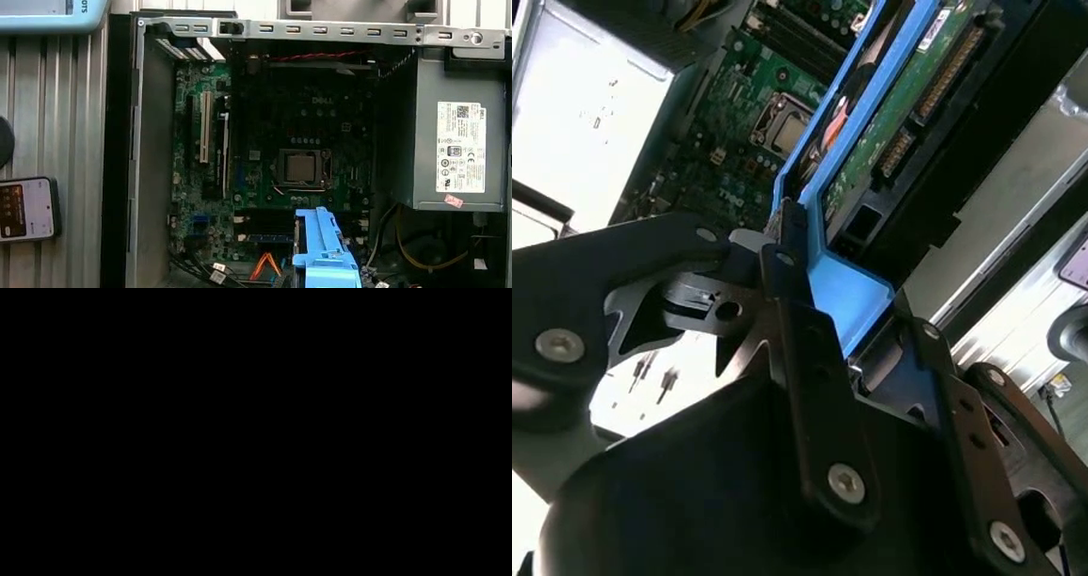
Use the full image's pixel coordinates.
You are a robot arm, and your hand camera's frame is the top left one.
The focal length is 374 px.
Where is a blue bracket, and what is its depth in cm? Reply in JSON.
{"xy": [324, 278], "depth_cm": 12.6}
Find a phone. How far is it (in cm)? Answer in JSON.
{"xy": [28, 209], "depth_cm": 45.5}
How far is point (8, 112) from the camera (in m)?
0.467
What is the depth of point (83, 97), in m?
0.469
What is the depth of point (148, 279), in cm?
38.8
